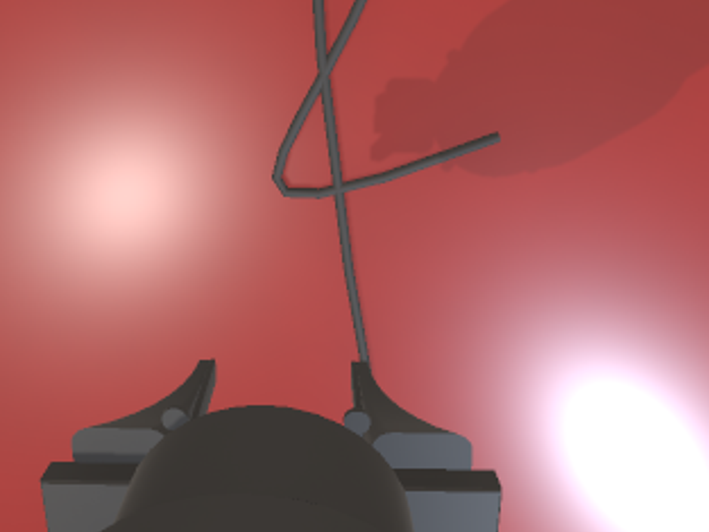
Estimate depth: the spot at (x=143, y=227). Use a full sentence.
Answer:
Along the camera's viewing axis, the spot at (x=143, y=227) is 273 millimetres out.
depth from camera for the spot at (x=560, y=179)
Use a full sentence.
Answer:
The spot at (x=560, y=179) lies at roughly 268 millimetres from the camera.
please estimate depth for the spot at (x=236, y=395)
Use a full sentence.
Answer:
Looking through the camera, the spot at (x=236, y=395) is about 311 millimetres away.
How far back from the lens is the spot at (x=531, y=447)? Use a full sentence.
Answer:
From the lens, the spot at (x=531, y=447) is about 324 millimetres away.
